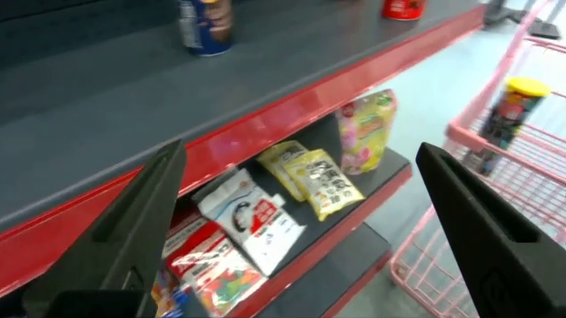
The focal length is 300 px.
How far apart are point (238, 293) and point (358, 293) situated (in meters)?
0.638

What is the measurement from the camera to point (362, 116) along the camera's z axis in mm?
706

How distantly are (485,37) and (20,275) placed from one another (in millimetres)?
3545

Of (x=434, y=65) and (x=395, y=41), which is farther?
(x=434, y=65)

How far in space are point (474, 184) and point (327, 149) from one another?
750 mm

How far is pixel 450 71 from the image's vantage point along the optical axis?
2380mm

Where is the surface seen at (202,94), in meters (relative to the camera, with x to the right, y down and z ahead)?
(-0.085, -0.067, 0.313)

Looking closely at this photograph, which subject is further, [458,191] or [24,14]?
[24,14]

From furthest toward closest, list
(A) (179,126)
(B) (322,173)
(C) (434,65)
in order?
(C) (434,65) > (B) (322,173) > (A) (179,126)

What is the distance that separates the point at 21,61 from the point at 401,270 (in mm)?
1096

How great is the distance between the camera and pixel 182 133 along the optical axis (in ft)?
0.875

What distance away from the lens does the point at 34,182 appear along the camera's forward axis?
0.768 ft

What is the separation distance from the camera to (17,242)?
0.682 ft

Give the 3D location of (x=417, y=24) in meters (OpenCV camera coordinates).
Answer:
(0.194, -0.193, 0.430)

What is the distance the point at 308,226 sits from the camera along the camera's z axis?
2.200ft

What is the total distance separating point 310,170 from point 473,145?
0.358m

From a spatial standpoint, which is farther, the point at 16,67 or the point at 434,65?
the point at 434,65

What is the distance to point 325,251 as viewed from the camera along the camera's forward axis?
0.674 metres

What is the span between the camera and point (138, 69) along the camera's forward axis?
0.372 m

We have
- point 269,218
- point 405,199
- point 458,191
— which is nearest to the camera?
point 458,191

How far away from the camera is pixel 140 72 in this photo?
1.197 ft

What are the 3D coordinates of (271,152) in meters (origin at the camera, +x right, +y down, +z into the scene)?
(-0.033, -0.016, 0.820)

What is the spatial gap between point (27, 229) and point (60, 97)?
0.183 meters
